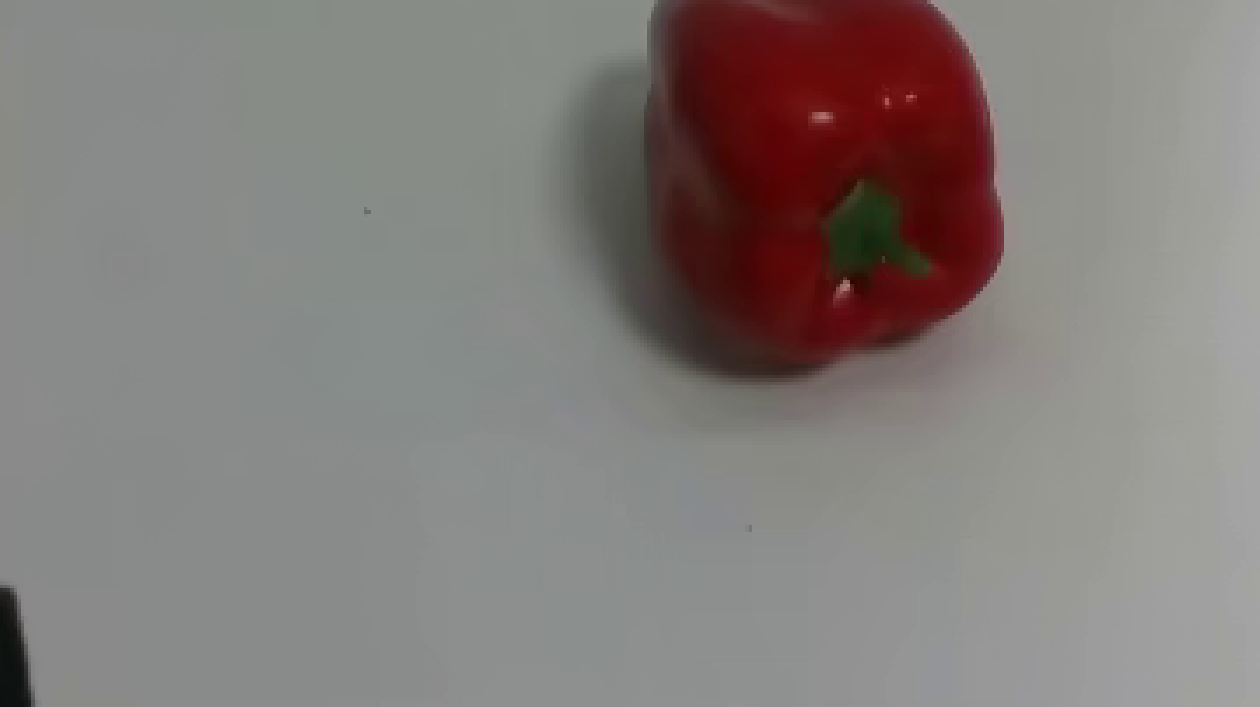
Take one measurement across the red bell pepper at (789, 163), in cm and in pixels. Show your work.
Actual size ≈ 7.3 cm
Opposite edges: (652, 180), (989, 139)
Size in the image = √((989 − 652)² + (180 − 139)²) = 339 px
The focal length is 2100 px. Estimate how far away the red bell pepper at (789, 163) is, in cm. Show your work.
Depth = focal length × actual size / size in the image = 2100 × 7.3 / 339 = 45.2 cm
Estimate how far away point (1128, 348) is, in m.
0.468
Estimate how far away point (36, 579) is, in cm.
43.1
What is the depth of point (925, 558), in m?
0.434
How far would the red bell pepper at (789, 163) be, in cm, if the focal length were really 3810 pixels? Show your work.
Depth = focal length × actual size / size in the image = 3810 × 7.3 / 339 = 82.0 cm
